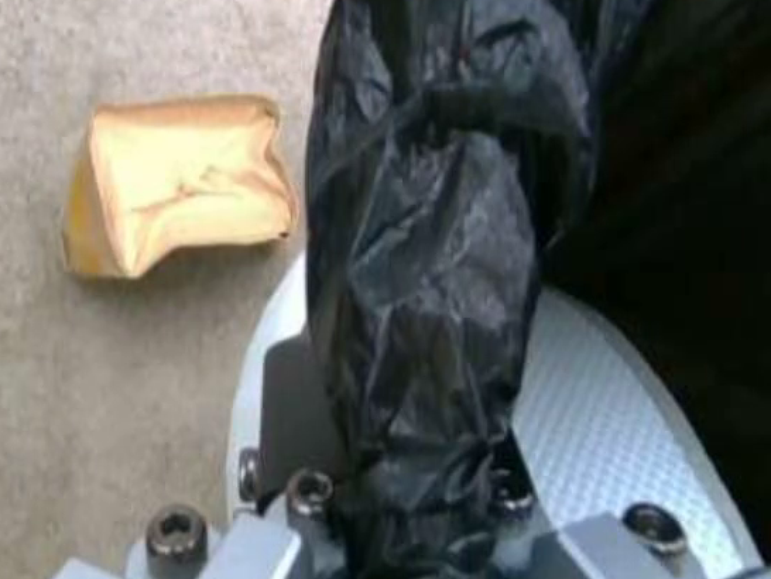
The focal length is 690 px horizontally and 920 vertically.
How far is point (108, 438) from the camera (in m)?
0.468
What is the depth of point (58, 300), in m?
0.483
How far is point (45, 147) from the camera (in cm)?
51.1
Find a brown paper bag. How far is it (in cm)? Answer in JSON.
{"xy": [182, 184], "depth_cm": 46.6}
